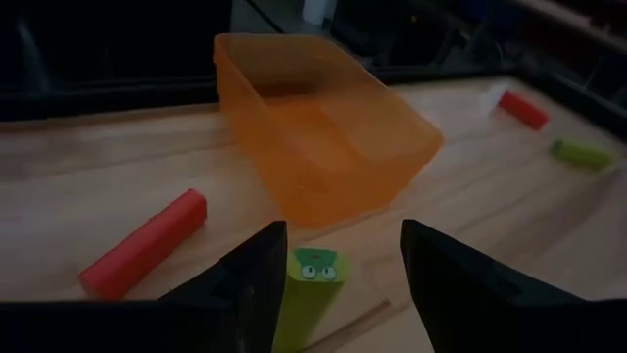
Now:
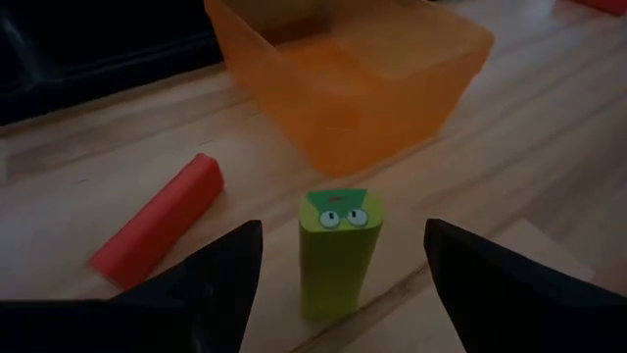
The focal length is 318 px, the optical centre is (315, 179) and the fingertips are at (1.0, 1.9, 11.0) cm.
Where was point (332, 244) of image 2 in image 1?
[307, 291]
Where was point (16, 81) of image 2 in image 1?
[17, 85]
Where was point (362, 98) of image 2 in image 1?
[339, 173]
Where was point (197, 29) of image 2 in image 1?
[198, 70]
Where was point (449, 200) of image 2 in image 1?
[391, 263]
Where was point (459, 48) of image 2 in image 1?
[417, 141]
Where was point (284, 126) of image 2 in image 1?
[265, 176]
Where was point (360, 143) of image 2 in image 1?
[328, 205]
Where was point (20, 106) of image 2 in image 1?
[16, 109]
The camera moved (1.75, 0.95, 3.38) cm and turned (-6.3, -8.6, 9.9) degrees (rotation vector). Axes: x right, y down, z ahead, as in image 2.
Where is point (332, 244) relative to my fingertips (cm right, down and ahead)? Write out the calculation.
In image 1: (307, 291)
Lens distortion: small
Corrected for the turn = (307, 291) rotated by (6.3, 8.6, -9.9) degrees = (370, 250)
Parallax in x = 370 - 332 = 38 px
Pixels from centre = 370 - 315 = 55 px
Depth = (focal length · move right - pixels from centre · move ahead) / parallax = (318 · 1.75 - 55 · 3.38) / 38 = (556.5 - 185.9) / 38 = 370.6 / 38 = 9.8 cm
Right of the camera = (x - centre x) · depth / focal length = (332 - 315) · 9.8 / 318 = 0.5 cm
Down from the camera = (y - centre y) · depth / focal length = (244 - 179) · 9.8 / 318 = 2.0 cm
From the fingertips = (right, down, depth) - fingertips = (0.5, 2.0, 9.8) - (1.0, 1.9, 11.0) = (-0.5, 0.1, -1.2) cm
Would the fingertips close on that exact spot? yes
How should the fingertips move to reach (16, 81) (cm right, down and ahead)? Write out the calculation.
In image 1: (17, 85)
Lens distortion: small
Corrected for the turn = (17, 85) rotated by (6.3, 8.6, -9.9) degrees = (77, 104)
Parallax in x = 77 - 16 = 61 px
Pixels from centre = 77 - 315 = -238 px
Depth = (focal length · move right - pixels from centre · move ahead) / parallax = (318 · 1.75 - (-238) · 3.38) / 61 = (556.5 - (-804.44)) / 61 = 1360.94 / 61 = 22.3 cm
Right of the camera ≈ -21.2 cm
Down from the camera ≈ -6.9 cm
From the fingertips = (right, down, depth) - fingertips = (-21.2, -6.9, 22.3) - (1.0, 1.9, 11.0) = (-22.2, -8.8, 11.3) cm
Would the fingertips close on that exact spot? no
